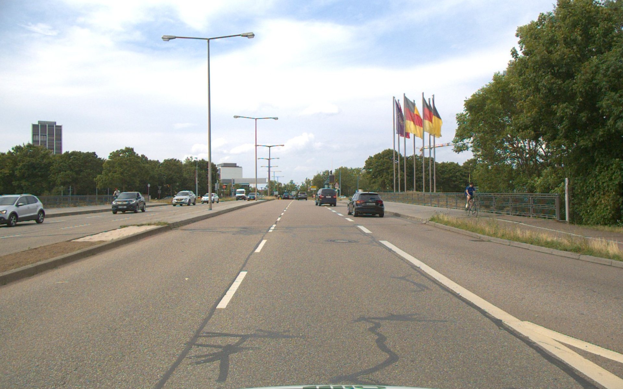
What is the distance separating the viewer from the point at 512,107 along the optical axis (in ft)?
83.9

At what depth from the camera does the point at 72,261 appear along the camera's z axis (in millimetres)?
10491

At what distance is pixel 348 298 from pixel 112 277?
4224mm

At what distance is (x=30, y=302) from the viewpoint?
6935 millimetres

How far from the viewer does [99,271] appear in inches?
374

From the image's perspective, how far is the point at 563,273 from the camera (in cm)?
1023

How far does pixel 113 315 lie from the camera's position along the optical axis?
6342mm

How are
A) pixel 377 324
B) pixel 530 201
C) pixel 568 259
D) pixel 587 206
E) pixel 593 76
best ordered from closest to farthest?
1. pixel 377 324
2. pixel 568 259
3. pixel 593 76
4. pixel 587 206
5. pixel 530 201

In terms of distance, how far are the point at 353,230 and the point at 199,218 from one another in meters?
8.14

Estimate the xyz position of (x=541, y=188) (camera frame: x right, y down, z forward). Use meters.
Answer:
(10.36, -0.12, 24.11)

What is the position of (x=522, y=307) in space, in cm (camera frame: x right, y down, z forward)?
(277, 149, 703)

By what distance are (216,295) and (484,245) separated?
985cm

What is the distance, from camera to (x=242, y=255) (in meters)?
12.0

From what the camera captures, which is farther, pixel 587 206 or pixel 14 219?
pixel 14 219

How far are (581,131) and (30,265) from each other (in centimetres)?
1827

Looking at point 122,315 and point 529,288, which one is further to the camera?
point 529,288

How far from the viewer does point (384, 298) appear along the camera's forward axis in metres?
7.55

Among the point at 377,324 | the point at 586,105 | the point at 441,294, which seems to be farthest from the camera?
the point at 586,105

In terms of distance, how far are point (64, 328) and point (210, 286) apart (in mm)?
2726

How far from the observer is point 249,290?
799 centimetres

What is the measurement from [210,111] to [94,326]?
27304 mm

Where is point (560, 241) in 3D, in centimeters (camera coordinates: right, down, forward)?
(676, 133, 1453)

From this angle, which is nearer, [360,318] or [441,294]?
[360,318]
